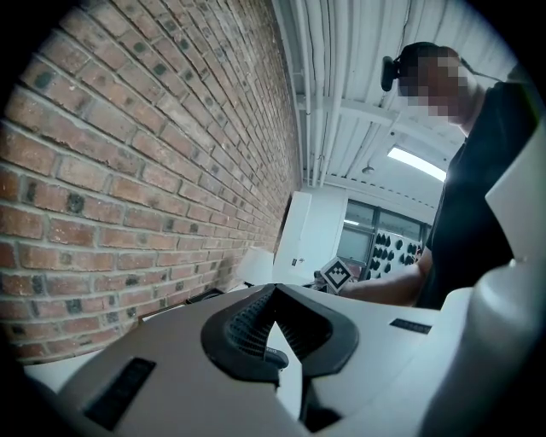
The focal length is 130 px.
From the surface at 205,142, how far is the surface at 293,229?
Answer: approx 1575 mm
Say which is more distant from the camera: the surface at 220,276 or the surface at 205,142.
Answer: The surface at 220,276, it's more distant.
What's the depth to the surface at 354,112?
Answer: I'd estimate 1077 mm.
